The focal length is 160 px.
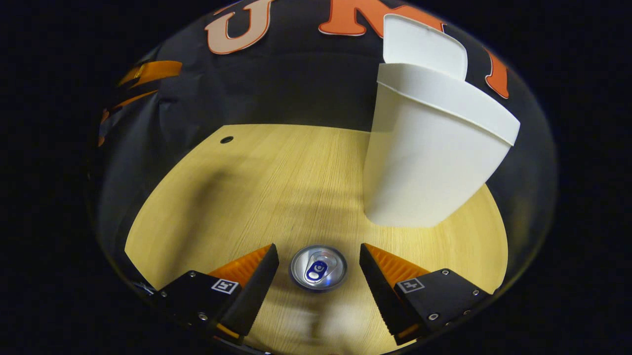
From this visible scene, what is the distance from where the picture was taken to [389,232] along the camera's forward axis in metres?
0.265

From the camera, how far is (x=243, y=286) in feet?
0.237

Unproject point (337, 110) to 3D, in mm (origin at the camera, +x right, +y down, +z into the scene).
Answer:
(71, -276, 489)

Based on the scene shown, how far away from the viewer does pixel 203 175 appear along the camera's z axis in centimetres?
37.3

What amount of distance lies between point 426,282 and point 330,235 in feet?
0.702

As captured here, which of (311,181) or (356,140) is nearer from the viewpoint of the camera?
(311,181)

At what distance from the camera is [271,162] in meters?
0.406

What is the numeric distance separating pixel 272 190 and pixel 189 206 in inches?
8.87

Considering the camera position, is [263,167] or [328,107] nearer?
[263,167]

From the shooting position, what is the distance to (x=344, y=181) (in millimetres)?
360

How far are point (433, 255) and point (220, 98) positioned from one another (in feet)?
2.873

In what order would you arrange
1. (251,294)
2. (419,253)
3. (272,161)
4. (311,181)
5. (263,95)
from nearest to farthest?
1. (251,294)
2. (419,253)
3. (311,181)
4. (272,161)
5. (263,95)

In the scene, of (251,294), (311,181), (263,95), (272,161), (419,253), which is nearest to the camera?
(251,294)

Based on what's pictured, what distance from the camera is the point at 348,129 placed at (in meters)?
0.544

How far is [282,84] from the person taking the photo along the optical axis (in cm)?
42.3

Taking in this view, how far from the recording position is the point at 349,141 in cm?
48.6

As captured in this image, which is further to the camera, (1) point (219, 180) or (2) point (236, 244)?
(1) point (219, 180)

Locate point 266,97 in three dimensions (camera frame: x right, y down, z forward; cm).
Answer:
(-18.6, -34.8, 48.3)

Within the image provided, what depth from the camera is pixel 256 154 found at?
0.434 m

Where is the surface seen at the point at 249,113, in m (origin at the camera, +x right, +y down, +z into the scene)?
(-0.277, -0.320, 0.553)

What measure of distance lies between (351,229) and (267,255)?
0.604ft

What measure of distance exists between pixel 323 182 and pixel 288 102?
0.369m

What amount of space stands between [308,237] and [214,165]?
0.367 meters
